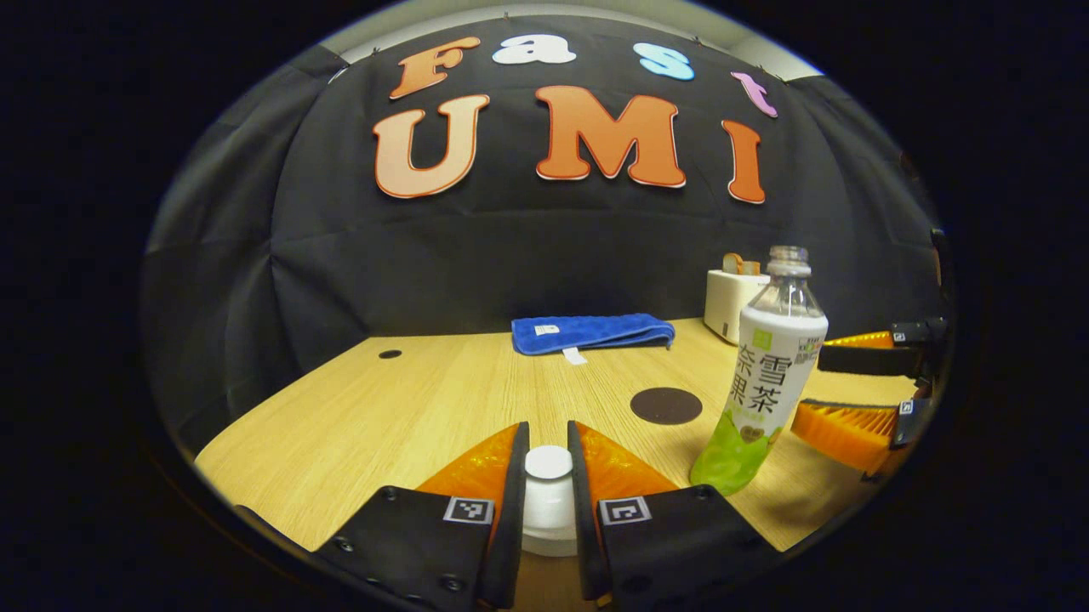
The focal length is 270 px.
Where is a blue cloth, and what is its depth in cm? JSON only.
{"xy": [588, 332], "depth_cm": 59.6}
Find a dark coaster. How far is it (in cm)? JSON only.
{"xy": [664, 405], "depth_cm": 31.9}
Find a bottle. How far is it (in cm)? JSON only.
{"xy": [746, 423], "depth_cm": 11.7}
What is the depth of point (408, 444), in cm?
25.2
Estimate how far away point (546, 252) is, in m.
0.61
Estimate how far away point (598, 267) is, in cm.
62.8
